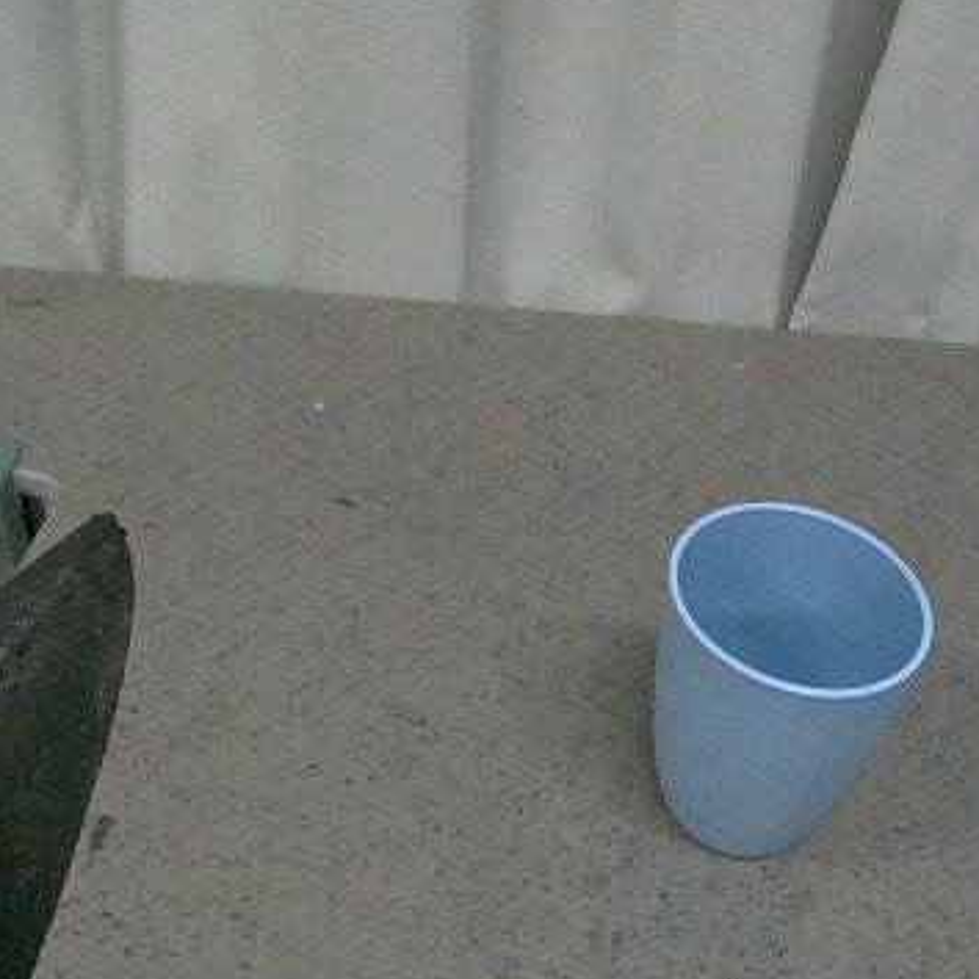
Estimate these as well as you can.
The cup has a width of 7.1 centimeters.
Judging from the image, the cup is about 11.3 centimeters long.
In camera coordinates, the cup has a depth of 38.3 centimeters.
